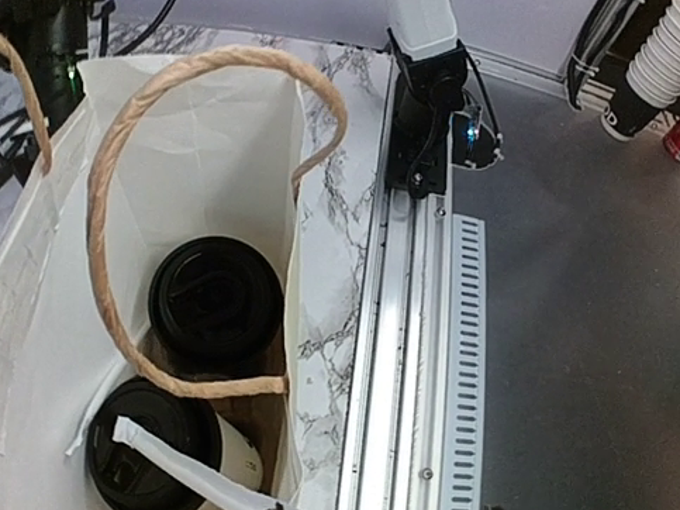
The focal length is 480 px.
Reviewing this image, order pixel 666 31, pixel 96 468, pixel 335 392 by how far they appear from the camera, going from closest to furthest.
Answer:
1. pixel 96 468
2. pixel 335 392
3. pixel 666 31

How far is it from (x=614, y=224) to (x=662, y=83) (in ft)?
0.716

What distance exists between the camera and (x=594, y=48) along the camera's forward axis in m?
0.599

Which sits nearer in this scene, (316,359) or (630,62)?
(316,359)

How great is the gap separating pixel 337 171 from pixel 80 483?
1.311 ft

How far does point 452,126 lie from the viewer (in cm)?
57.7

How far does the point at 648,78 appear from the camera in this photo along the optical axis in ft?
1.741

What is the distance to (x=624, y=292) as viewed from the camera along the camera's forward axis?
498mm

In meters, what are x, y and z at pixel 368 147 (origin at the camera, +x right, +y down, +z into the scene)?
(0.032, -0.125, 0.544)

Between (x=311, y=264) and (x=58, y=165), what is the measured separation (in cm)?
29.6

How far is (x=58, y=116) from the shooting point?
32.5cm

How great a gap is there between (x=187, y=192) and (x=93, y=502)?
0.636ft

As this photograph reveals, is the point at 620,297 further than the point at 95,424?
Yes

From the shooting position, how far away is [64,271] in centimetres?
21.0

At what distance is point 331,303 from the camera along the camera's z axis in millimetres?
444

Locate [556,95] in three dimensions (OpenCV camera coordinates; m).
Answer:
(0.331, -0.253, 0.658)

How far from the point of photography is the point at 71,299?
0.723ft

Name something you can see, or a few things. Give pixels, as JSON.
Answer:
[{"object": "thin white stick", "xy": [204, 472]}]
